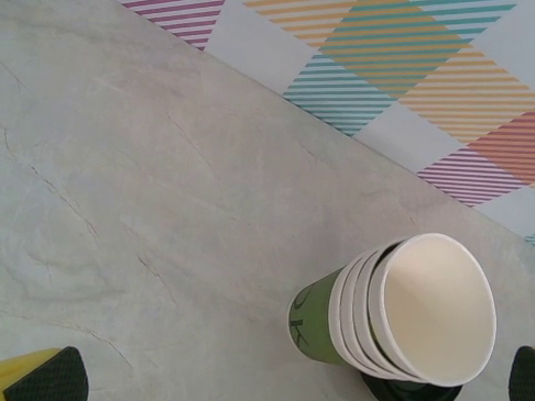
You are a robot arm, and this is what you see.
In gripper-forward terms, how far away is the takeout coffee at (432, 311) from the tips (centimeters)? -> ~17 centimeters
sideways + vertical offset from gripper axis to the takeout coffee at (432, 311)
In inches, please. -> 4 inches to the right / 5 inches down
